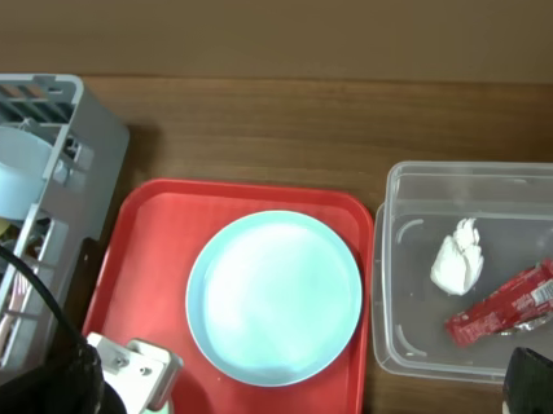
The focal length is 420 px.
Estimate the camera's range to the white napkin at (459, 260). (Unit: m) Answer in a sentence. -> From the lens, the white napkin at (459, 260) is about 0.404 m away.
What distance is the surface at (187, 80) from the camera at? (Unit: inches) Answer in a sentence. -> From where the picture was taken, the surface at (187, 80) is about 23.8 in away.
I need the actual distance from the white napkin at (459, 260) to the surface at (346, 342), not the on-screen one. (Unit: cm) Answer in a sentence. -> Measured point to point, the white napkin at (459, 260) and the surface at (346, 342) are 13.7 cm apart.
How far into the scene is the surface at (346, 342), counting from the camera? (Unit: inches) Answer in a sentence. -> Looking through the camera, the surface at (346, 342) is about 16.1 in away.
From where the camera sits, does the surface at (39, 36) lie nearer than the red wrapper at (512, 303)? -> No
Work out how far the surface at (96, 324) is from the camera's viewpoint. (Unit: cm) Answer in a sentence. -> The range from the camera to the surface at (96, 324) is 46.8 cm.
